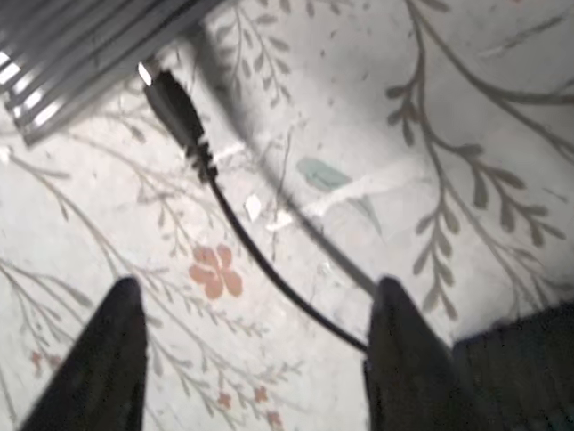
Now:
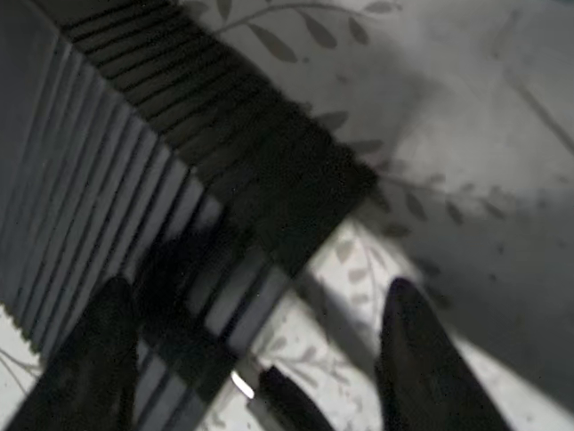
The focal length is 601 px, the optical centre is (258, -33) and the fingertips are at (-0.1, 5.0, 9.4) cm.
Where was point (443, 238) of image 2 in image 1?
[299, 24]
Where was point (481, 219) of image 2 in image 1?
[326, 14]
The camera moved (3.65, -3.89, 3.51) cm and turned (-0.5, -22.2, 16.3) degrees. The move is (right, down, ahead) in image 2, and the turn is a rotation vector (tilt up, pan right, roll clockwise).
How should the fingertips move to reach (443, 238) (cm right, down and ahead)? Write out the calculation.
Match in image 1: (299, 24)
Lens distortion: small
Without the rotation = (299, 24) rotated by (0.5, 22.2, -16.3) degrees = (565, -26)
Disparity in y = -26 - 238 = -264 px
Pixels from centre = -26 - (-33) = 7 px
Depth = (focal length * move down - pixels from centre * move ahead) / disparity = (601 * (-3.89) - 7 * 3.51) / (-264) = (-2337.89 - 24.57) / (-264) = -2362.46 / (-264) = 8.9 cm
Right of the camera ~ 2.8 cm
Down from the camera ~ 3.8 cm
Offset = (right, down, depth) - fingertips = (2.8, 3.8, 8.9) - (-0.1, 5.0, 9.4) = (2.9, -1.2, -0.5) cm
Between the fingers? maybe
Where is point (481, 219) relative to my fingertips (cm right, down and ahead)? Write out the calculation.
Match in image 1: (326, 14)
Lens distortion: small
Without the rotation = (326, 14) rotated by (0.5, 22.2, -16.3) degrees = (595, -45)
Disparity in y = -45 - 219 = -264 px
Pixels from centre = -45 - (-33) = -12 px
Depth = (focal length * move down - pixels from centre * move ahead) / disparity = (601 * (-3.89) - (-12) * 3.51) / (-264) = (-2337.89 - (-42.12)) / (-264) = -2295.77 / (-264) = 8.7 cm
Right of the camera ~ 3.3 cm
Down from the camera ~ 3.4 cm
Offset = (right, down, depth) - fingertips = (3.3, 3.4, 8.7) - (-0.1, 5.0, 9.4) = (3.4, -1.6, -0.7) cm
Between the fingers? maybe
